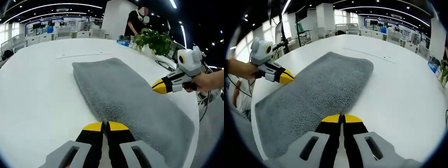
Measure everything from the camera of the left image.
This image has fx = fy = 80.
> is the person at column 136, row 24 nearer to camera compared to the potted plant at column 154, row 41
no
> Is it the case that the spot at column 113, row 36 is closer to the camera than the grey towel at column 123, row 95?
no
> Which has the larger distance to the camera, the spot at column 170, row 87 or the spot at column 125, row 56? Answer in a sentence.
That's the spot at column 125, row 56.
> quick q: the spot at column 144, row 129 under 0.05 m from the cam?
no
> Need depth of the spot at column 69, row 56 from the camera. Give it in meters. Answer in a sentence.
I'd say 0.314 m.
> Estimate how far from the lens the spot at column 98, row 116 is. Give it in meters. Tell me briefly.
Somewhere near 0.123 m.
